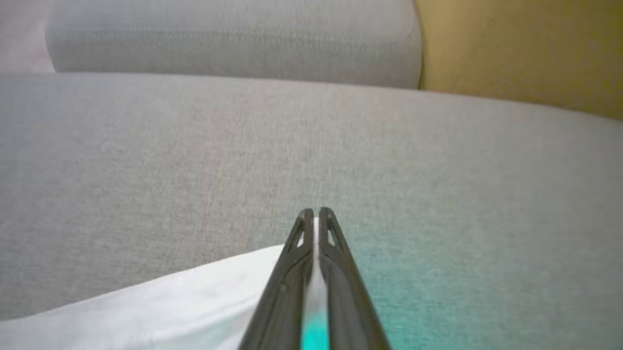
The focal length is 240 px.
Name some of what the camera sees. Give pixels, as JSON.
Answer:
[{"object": "white sleeve fabric", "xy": [171, 306]}]

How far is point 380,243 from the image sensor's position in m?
0.126

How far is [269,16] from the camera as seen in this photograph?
0.278m

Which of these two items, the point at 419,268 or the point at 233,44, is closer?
the point at 419,268

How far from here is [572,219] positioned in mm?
141

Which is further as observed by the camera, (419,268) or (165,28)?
(165,28)

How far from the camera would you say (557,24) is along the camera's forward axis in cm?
22.2

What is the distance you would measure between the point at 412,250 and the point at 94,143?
0.215 m

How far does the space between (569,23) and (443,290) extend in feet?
1.027

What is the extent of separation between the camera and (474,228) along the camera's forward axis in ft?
0.442

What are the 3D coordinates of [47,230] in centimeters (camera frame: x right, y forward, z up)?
(-15.1, 13.0, -2.0)

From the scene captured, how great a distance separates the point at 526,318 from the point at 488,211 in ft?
0.192

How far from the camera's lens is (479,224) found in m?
0.136

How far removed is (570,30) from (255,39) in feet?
1.100

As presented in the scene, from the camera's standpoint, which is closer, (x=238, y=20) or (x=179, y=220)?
(x=179, y=220)

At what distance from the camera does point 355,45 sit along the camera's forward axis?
0.287 metres

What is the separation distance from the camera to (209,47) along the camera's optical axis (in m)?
0.279

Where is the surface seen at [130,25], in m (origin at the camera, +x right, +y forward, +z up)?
(-0.213, 0.270, 0.200)
